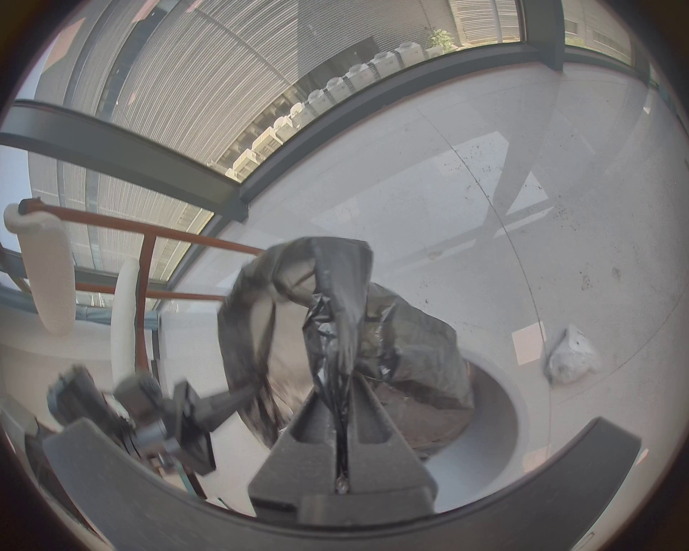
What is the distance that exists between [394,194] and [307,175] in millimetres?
341

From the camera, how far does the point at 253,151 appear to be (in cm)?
63.0

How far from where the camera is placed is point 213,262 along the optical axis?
895 millimetres

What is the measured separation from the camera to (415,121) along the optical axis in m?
0.43

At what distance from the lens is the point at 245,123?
0.51 meters

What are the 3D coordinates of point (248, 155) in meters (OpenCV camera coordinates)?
(-0.393, -0.497, 0.643)

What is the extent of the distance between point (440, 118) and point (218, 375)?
4.394 ft

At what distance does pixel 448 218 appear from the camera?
0.37 m

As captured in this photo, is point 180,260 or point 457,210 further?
point 180,260

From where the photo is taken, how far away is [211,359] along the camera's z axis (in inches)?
31.37

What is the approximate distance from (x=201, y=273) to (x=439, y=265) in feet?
4.03

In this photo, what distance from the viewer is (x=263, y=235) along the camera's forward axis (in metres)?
0.68

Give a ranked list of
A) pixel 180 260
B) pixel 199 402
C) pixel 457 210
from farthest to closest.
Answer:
1. pixel 180 260
2. pixel 457 210
3. pixel 199 402

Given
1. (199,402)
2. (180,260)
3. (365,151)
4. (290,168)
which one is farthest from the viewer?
(180,260)

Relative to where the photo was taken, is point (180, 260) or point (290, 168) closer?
point (290, 168)

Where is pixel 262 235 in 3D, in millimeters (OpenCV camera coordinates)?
(-313, -156, 683)

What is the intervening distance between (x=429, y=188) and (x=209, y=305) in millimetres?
1095

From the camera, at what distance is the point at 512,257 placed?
292mm

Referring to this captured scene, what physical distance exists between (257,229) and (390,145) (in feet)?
1.89

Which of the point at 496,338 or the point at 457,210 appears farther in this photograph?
the point at 457,210

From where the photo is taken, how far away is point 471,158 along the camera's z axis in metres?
0.35

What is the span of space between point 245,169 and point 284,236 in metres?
0.41

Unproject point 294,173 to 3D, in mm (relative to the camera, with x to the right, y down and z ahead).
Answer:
(-184, -389, 645)
